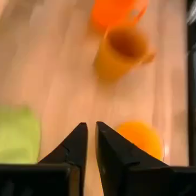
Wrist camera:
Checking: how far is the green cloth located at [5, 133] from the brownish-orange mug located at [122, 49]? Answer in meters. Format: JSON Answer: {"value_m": 0.293}
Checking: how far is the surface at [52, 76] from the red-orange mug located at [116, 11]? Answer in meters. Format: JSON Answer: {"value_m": 0.203}
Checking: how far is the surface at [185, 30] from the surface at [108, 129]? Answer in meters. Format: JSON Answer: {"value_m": 0.567}
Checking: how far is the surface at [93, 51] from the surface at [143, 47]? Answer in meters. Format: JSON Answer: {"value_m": 0.117}
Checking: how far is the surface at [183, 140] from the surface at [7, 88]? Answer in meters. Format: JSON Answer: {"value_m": 0.395}
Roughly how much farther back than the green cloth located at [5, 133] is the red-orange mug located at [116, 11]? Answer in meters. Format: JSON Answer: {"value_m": 0.135}
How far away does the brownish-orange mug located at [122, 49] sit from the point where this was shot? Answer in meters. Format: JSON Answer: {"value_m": 0.401}
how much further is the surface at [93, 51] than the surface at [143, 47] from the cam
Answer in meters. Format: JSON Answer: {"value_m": 0.066}
